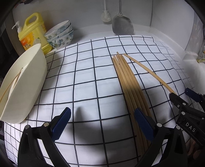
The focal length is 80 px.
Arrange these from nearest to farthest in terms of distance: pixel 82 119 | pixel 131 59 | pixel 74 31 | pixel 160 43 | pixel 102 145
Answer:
pixel 102 145
pixel 82 119
pixel 131 59
pixel 160 43
pixel 74 31

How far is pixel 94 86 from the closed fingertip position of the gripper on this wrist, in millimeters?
43

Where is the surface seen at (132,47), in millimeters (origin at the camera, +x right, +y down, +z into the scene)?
(95, -121, 214)

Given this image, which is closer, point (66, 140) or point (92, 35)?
point (66, 140)

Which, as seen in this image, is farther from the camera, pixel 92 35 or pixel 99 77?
pixel 92 35

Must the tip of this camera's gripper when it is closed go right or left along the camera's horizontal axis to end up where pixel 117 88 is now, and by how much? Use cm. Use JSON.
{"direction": "right", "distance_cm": 2.8}

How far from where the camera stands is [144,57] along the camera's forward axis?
0.625 ft

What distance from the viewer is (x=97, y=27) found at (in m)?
0.301

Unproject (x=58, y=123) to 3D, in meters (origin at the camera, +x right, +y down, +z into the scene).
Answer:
(-0.048, 0.041, 0.069)

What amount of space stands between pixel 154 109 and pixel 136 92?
47 mm

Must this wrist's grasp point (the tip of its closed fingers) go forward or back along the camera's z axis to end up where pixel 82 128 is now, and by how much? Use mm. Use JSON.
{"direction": "back", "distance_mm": 20}

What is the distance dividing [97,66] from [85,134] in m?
0.145

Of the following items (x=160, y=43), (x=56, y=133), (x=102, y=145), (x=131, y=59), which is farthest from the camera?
(x=160, y=43)

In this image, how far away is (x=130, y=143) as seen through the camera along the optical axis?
91mm

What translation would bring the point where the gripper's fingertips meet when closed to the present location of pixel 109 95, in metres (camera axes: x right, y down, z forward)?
(0.013, -0.017, 0.009)

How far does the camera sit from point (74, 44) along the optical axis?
0.233m

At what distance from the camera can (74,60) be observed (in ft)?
0.679

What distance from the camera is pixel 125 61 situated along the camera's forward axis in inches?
7.13

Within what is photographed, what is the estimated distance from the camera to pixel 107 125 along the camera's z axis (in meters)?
0.111

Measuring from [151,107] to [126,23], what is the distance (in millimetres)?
312

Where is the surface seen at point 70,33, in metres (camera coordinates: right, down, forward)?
(-0.121, -0.195, 0.230)

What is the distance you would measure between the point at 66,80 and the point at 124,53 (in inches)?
6.71

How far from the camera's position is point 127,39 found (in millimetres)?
225

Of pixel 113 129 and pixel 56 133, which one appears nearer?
pixel 56 133

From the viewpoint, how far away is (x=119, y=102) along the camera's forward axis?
0.130 meters

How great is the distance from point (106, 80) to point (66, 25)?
9.66 inches

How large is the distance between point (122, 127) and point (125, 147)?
35mm
